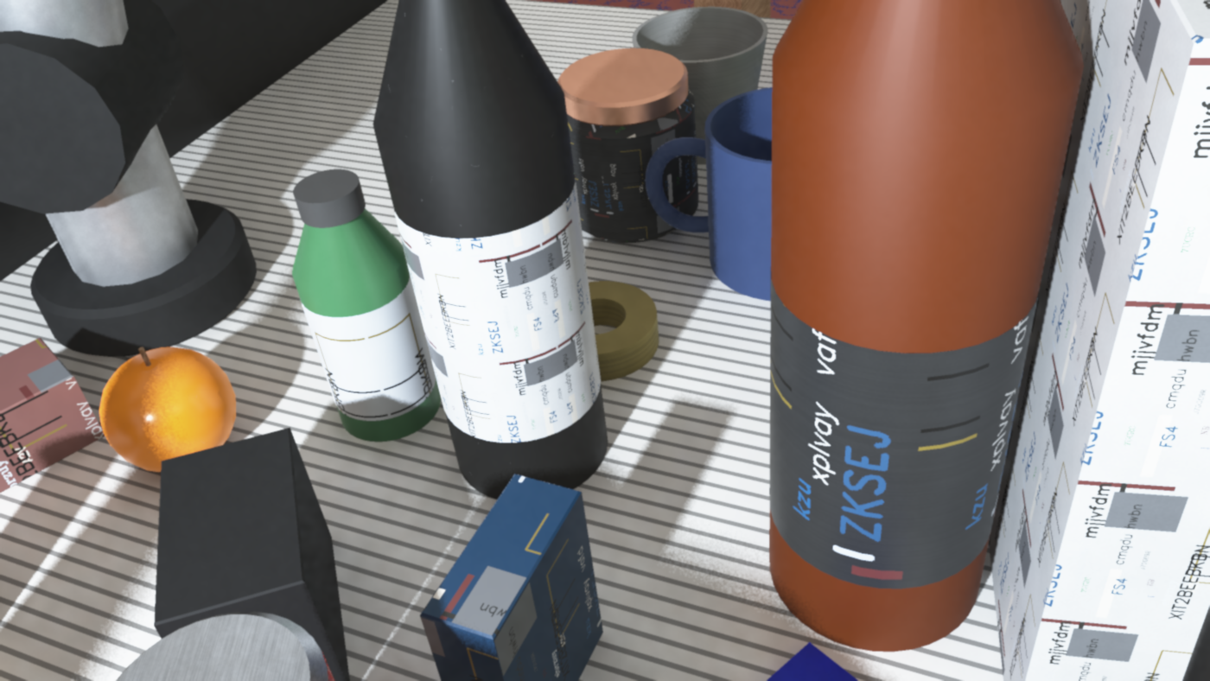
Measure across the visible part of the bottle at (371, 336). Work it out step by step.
Actual span ≈ 14.1 cm
Opposite edges: (319, 172), (404, 436)
Span in the image = sqrt((404 - 319)^2 + (436 - 172)^2) = 277 px
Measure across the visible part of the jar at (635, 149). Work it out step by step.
Actual span ≈ 11.9 cm
Opposite edges: (619, 49), (650, 239)
Span in the image = sqrt((650 - 619)^2 + (239 - 49)^2) = 193 px
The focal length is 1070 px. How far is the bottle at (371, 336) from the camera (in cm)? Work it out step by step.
Distance = focal length * actual span / span in the image = 1070 * 14.1 / 277 = 54.5 cm
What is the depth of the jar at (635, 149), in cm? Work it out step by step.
Distance = focal length * actual span / span in the image = 1070 * 11.9 / 193 = 66.0 cm
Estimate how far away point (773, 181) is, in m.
0.341
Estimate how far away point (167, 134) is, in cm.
81.4
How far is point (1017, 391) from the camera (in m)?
0.368
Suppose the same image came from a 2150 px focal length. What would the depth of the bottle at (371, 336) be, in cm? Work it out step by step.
Distance = focal length * actual span / span in the image = 2150 * 14.1 / 277 = 109.4 cm
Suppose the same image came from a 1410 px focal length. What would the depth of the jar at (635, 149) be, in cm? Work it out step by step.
Distance = focal length * actual span / span in the image = 1410 * 11.9 / 193 = 86.9 cm
